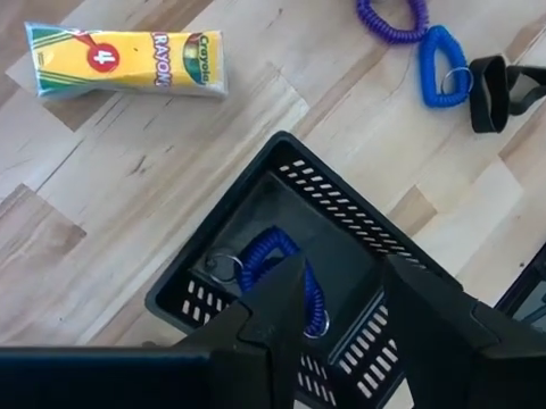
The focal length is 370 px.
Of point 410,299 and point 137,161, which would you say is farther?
point 137,161

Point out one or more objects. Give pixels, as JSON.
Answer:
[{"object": "mesh tray", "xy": [226, 245]}]

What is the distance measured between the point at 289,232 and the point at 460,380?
19.5 cm

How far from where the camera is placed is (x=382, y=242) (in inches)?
9.26

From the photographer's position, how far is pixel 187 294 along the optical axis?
21.8cm

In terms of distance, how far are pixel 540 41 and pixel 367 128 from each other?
169 millimetres

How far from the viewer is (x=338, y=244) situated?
26.1 cm

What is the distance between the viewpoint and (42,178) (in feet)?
0.73

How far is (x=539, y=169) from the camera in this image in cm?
29.1

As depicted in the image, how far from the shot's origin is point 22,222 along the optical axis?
22.4cm

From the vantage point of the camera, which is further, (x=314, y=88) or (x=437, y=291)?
(x=314, y=88)

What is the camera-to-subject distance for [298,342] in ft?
0.29

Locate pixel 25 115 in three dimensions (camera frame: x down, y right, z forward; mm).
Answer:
(-50, -137, 218)

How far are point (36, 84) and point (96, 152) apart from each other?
4.6 cm

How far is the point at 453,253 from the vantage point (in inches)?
11.13

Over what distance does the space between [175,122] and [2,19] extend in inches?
3.92

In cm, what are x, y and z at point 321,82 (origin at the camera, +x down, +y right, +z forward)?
(-8.2, 3.3, 24.7)

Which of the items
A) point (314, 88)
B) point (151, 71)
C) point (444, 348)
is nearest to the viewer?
point (444, 348)
